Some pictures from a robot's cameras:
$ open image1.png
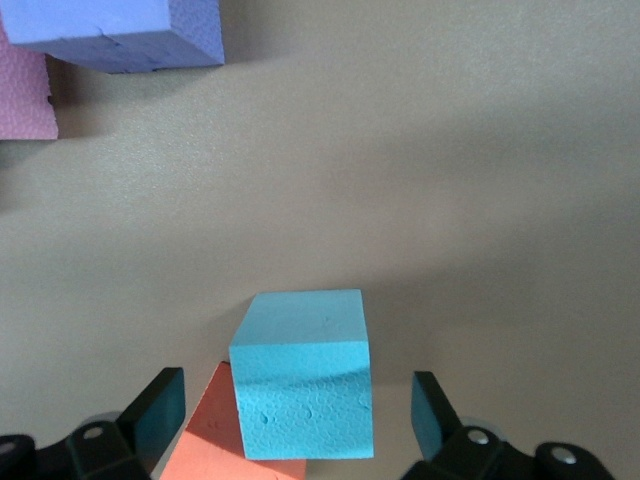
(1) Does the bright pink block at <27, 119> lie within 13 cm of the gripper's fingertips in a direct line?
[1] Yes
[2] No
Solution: 2
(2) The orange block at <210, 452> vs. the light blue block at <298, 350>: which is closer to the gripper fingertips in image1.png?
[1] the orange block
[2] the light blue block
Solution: 2
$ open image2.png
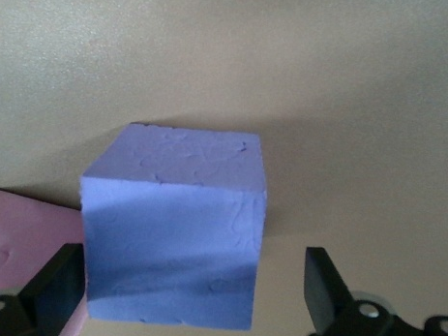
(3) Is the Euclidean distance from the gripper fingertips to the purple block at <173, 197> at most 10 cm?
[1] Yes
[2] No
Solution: 1
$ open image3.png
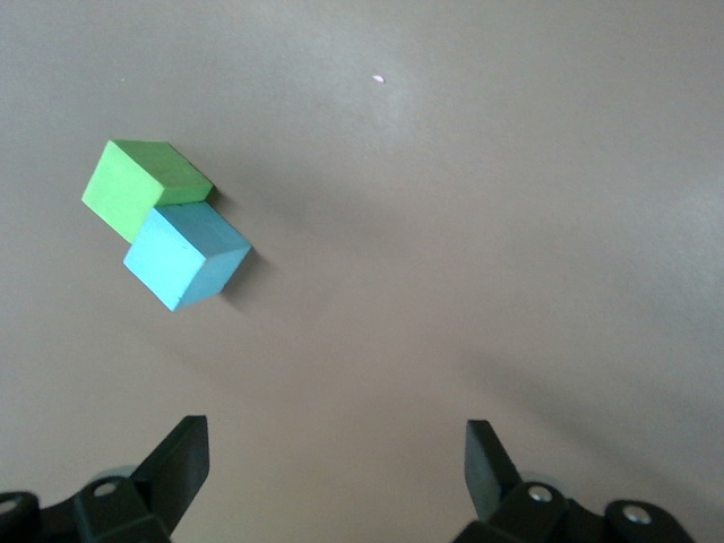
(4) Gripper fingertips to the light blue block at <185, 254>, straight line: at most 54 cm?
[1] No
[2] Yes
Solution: 2
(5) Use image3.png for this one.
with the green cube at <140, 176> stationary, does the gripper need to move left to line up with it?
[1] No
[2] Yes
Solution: 2
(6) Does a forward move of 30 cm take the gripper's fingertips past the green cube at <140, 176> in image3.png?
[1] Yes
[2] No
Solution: 1
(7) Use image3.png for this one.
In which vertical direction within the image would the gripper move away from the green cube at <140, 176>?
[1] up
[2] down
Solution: 2
